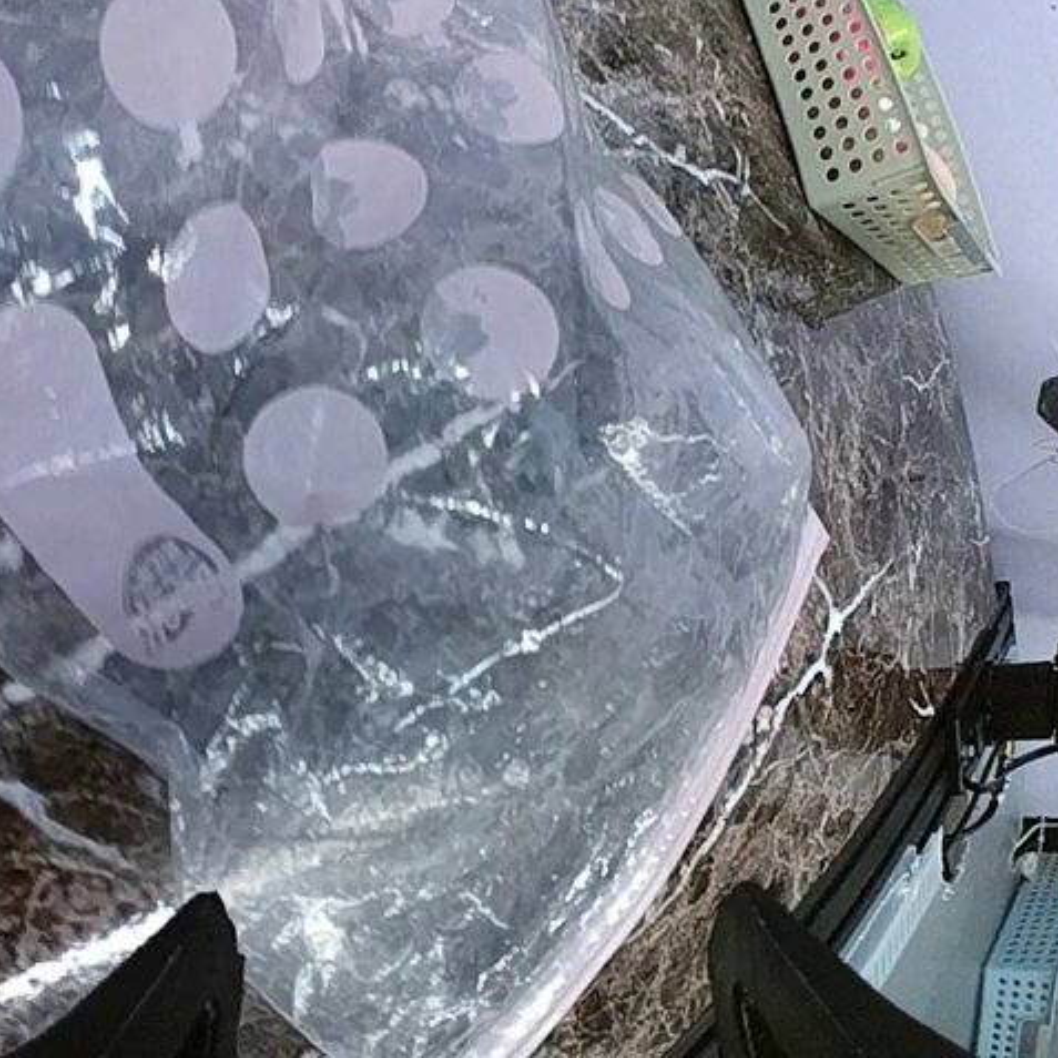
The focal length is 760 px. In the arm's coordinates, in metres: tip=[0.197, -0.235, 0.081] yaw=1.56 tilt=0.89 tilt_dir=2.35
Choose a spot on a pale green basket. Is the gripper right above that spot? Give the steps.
Pale green basket: pixel (886, 180)
Going straight down, the gripper lands at: (252, 835)
Gap right in the picture ≈ 0.315 m
Gap up in the picture ≈ 0.283 m
Picture right, in the arm's axes = (cos(yaw), sin(yaw)) = (cos(1.56), sin(1.56)) = (0.011, 1.000)
Picture up, in the arm's axes = (-sin(yaw), cos(yaw)) = (-1.000, 0.011)
Move = gap right × picture right + gap up × picture up = 0.315 × (0.011, 1.000) + 0.283 × (-1.000, 0.011) = (-0.280, 0.318) m
Goal = tip + move = (0.197, -0.235) + (-0.280, 0.318) = (-0.083, 0.083) m
Length of the move = √((-0.280)² + 0.318²) = 0.424 m
Lined up (within 0.02 m)? 0.424 ≥ 0.02, so no
